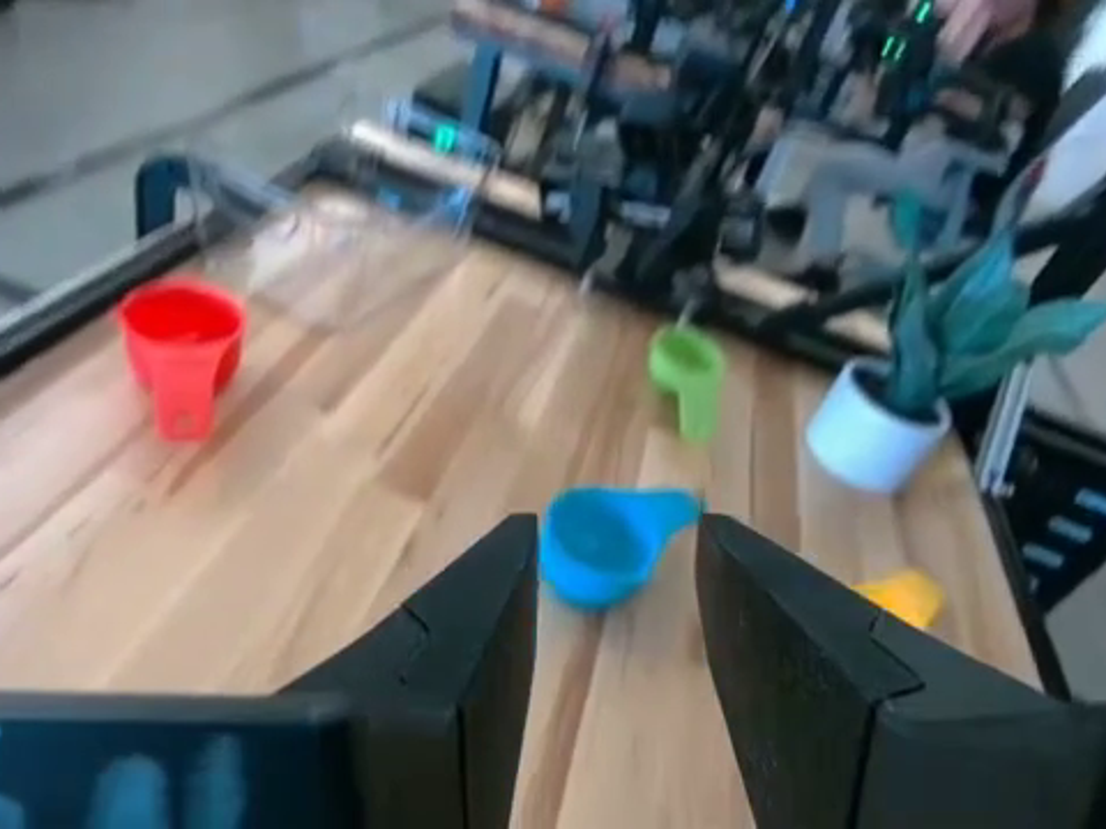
Input: What's your best estimate of how long the orange measuring cup at [183, 314] is? Tell me briefly.
Output: Maybe 11.1 cm.
Input: From the camera, how far is the orange measuring cup at [183, 314]? Answer in a sentence.
Output: I'd say 50.4 cm.
